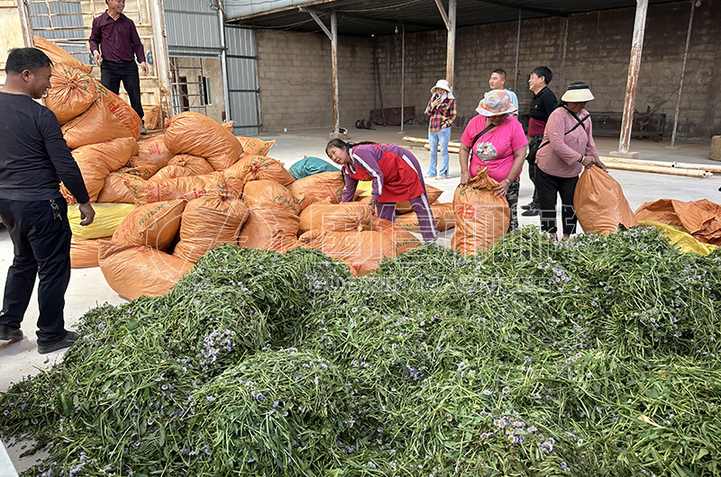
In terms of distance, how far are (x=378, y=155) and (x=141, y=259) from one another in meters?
1.77

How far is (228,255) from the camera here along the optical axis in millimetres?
2121

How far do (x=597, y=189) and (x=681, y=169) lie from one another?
14.7 ft

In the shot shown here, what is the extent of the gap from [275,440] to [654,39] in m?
13.5

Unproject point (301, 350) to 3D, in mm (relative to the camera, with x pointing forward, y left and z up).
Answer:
(1663, 213, -405)

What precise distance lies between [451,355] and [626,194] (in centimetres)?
493

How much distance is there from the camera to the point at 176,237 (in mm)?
3295

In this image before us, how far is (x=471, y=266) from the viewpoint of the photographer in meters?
2.21

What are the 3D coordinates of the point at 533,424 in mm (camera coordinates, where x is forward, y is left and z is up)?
(1287, -484, -520)

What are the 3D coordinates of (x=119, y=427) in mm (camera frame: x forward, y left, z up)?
(1426, 746, -584)

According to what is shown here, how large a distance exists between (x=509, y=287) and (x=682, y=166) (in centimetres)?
648

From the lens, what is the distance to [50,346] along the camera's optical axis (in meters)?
2.47

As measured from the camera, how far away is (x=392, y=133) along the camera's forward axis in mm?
13852

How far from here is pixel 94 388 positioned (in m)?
1.47

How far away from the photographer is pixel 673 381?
1.45 metres

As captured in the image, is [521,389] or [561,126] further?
[561,126]

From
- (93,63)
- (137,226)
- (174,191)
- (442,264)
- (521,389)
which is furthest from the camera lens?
(93,63)

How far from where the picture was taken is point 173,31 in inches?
464

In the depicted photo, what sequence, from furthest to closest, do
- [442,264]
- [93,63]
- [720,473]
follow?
[93,63], [442,264], [720,473]

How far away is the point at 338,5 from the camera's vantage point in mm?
10883

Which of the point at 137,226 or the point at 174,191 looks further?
the point at 174,191

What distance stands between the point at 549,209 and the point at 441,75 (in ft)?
43.8

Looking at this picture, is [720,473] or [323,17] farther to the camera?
[323,17]
